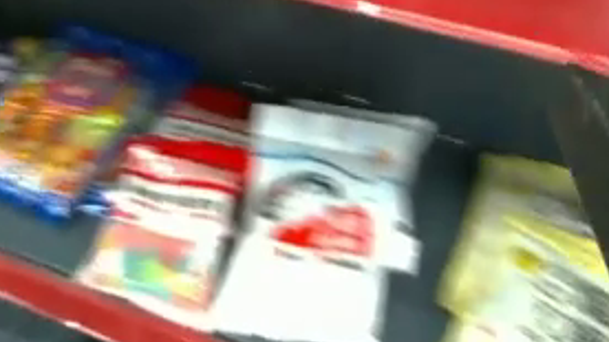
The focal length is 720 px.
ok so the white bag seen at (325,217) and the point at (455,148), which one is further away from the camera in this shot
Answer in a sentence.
The point at (455,148) is the farther one.
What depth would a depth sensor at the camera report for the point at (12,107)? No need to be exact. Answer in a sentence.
That's 72cm.
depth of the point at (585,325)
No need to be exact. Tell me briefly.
Close to 63cm.
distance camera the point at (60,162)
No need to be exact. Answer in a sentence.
Its depth is about 68cm.
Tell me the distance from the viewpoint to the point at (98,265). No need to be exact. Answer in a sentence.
The depth is 64cm.
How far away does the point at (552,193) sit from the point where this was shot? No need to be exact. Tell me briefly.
About 72cm from the camera.
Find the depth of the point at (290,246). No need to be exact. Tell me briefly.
Estimated at 64cm.
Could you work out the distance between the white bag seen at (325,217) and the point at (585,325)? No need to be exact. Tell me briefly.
Around 22cm.
